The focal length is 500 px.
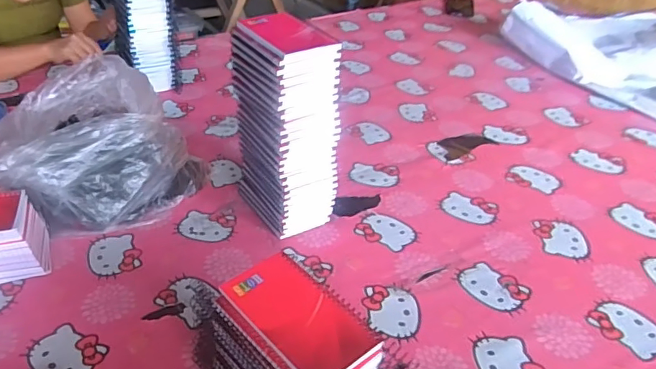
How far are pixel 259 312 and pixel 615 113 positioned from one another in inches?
42.02

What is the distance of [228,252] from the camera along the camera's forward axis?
71.1 cm

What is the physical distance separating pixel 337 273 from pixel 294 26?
1.117 ft

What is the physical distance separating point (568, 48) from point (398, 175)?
674 mm

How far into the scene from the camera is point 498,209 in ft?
2.922

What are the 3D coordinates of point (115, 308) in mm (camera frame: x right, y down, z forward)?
(-272, 160, 598)

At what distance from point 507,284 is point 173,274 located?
45.9 cm

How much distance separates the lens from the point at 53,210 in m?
0.662

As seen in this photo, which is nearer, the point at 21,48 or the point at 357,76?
the point at 21,48

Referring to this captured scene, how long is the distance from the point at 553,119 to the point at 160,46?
85.3 cm

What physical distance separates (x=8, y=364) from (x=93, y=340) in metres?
0.098

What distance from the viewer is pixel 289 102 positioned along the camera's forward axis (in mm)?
623

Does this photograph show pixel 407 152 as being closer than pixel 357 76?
Yes

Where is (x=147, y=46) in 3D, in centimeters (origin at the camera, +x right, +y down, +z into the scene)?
(-39.1, -29.8, 102.3)

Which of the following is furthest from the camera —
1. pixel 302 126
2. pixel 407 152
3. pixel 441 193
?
pixel 407 152

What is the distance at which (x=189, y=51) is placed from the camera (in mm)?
1297

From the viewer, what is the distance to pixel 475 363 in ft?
2.072

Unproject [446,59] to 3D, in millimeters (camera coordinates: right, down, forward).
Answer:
(290, -324, 1395)

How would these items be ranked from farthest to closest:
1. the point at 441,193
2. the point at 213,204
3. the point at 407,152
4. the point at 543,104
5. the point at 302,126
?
the point at 543,104
the point at 407,152
the point at 441,193
the point at 213,204
the point at 302,126

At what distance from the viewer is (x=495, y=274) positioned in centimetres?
76.2

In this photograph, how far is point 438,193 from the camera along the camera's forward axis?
90.5 cm

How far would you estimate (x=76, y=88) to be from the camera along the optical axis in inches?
31.76

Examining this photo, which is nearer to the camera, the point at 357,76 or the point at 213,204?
the point at 213,204
